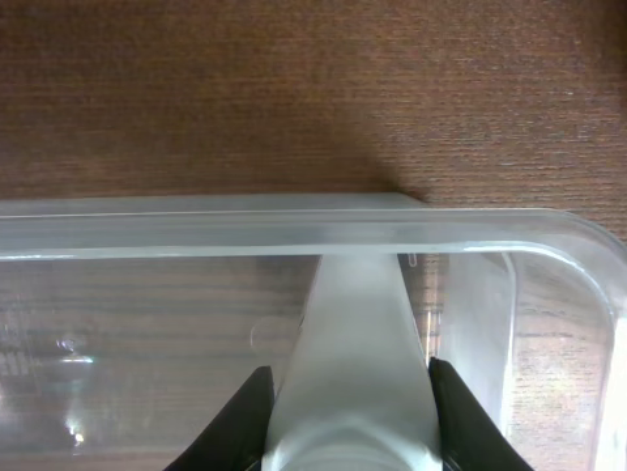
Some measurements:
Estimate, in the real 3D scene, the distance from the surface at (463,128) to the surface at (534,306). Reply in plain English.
That's roughly 3.2 inches.

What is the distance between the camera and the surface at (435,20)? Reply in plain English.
Its depth is about 5.9 inches.

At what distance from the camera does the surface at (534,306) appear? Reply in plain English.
Close to 6.9 inches.

